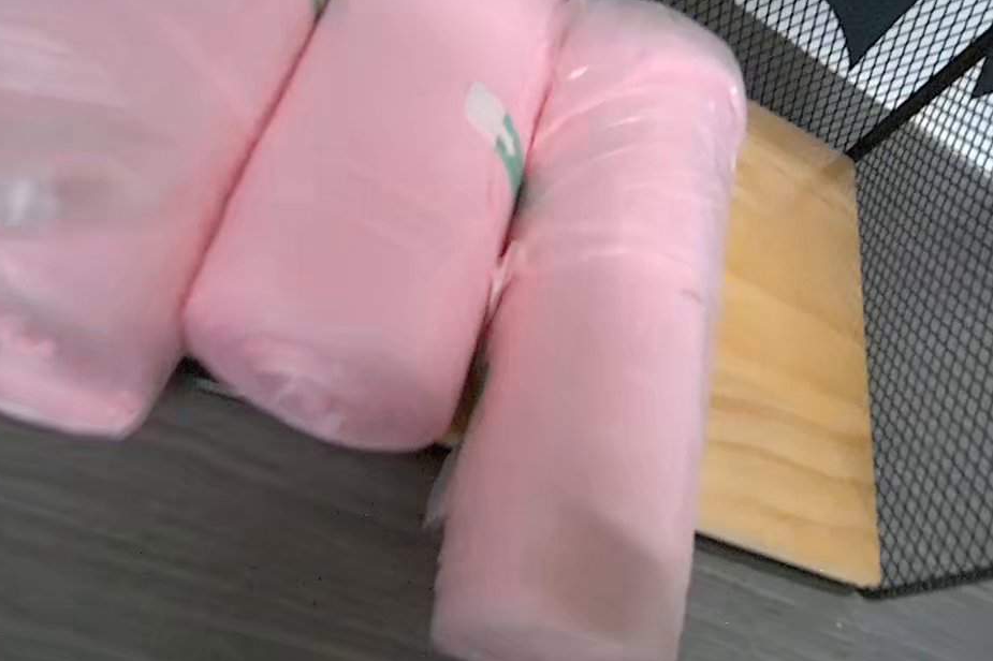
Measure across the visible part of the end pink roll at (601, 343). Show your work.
True size ≈ 4.4 cm
Edges: (490, 330), (710, 356)
Apparent size = √((710 - 490)² + (356 - 330)²) = 222 px
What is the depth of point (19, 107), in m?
0.096
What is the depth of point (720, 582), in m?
0.193
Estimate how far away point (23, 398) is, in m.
0.121
